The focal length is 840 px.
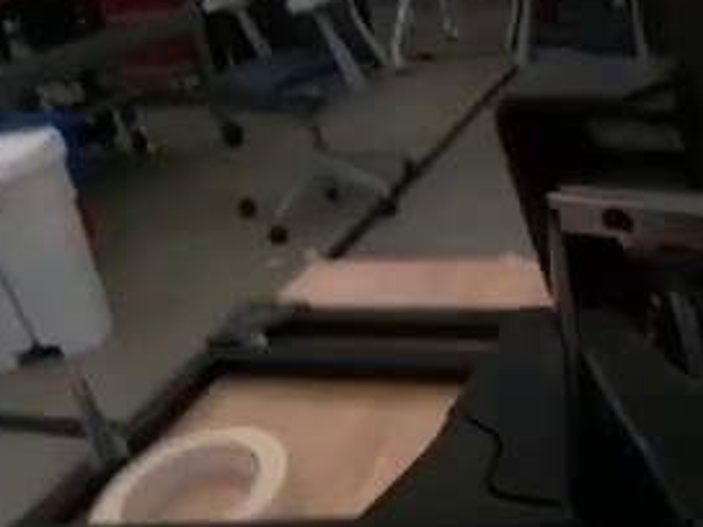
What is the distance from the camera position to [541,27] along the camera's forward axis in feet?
9.292

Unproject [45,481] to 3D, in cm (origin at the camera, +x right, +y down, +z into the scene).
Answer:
(-66.7, 48.3, 204.9)

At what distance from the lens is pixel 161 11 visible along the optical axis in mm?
3681

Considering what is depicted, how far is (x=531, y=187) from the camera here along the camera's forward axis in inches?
5.81

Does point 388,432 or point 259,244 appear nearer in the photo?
point 388,432

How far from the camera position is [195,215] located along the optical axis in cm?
340.0

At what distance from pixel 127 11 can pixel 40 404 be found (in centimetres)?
206.7

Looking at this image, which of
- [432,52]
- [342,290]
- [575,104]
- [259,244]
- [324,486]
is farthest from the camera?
[432,52]

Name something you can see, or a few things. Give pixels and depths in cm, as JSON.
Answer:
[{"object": "white tape roll", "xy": [189, 479], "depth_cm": 55.5}]

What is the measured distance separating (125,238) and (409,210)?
1.132m

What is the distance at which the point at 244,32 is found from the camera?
10.995 feet

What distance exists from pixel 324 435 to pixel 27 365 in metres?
2.226

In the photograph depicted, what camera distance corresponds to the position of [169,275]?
295.0cm

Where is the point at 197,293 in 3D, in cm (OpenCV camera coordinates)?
(-46.3, 8.8, 274.5)

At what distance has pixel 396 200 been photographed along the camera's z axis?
3.067 meters

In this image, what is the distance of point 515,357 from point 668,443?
22 millimetres

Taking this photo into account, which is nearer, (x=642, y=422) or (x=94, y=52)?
(x=642, y=422)

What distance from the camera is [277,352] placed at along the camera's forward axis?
25.61 inches
